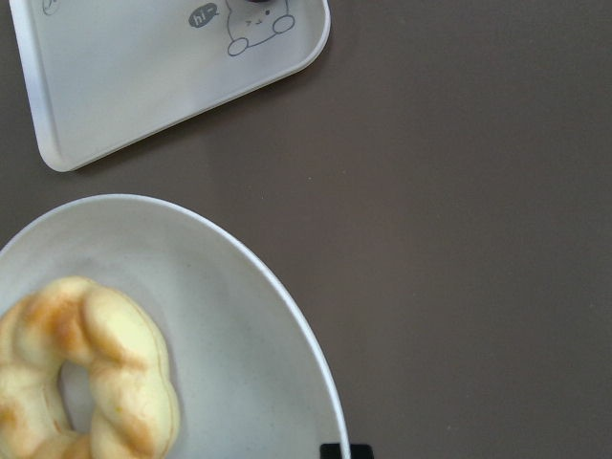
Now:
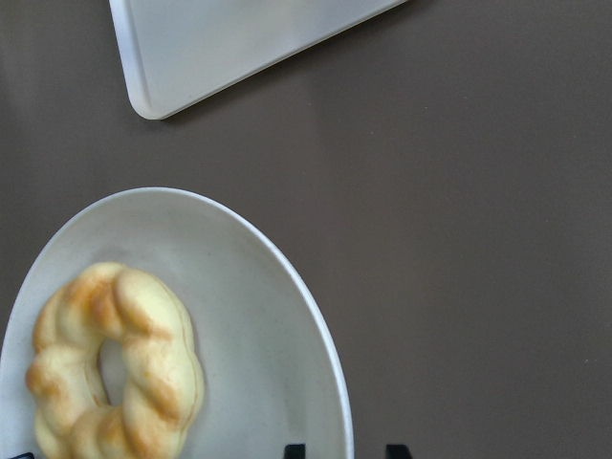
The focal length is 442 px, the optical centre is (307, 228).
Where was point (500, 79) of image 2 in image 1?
[374, 158]
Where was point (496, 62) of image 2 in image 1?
[371, 141]
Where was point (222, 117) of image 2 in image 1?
[127, 172]
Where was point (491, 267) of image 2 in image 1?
[365, 337]
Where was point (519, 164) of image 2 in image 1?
[390, 241]
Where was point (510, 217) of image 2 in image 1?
[382, 291]
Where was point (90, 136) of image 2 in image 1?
[6, 181]
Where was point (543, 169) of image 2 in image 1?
[411, 247]
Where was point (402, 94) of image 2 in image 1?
[288, 164]
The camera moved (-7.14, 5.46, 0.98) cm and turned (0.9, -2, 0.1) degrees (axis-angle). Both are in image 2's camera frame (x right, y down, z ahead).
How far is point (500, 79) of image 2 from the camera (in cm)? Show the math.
Same point in image 1: (374, 158)
Lens distortion: small
With the camera's turn undone = (374, 158) rotated by (-0.9, 2, -0.1) degrees = (390, 165)
Shift in x = 390 - 500 = -110 px
Pixels from centre = 390 - 307 = 83 px
Depth = (focal length * move right - pixels from centre * move ahead) / shift = (442 * (-7.14) - 83 * 0.98) / (-110) = (-3155.88 - 81.34) / (-110) = -3237.22 / (-110) = 29.4 cm
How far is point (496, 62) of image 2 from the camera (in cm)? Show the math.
Same point in image 1: (371, 141)
Lens distortion: small
With the camera's turn undone = (371, 141) rotated by (-0.9, 2, -0.1) degrees = (386, 148)
Shift in x = 386 - 496 = -110 px
Pixels from centre = 386 - 307 = 79 px
Depth = (focal length * move right - pixels from centre * move ahead) / shift = (442 * (-7.14) - 79 * 0.98) / (-110) = (-3155.88 - 77.42) / (-110) = -3233.3 / (-110) = 29.4 cm
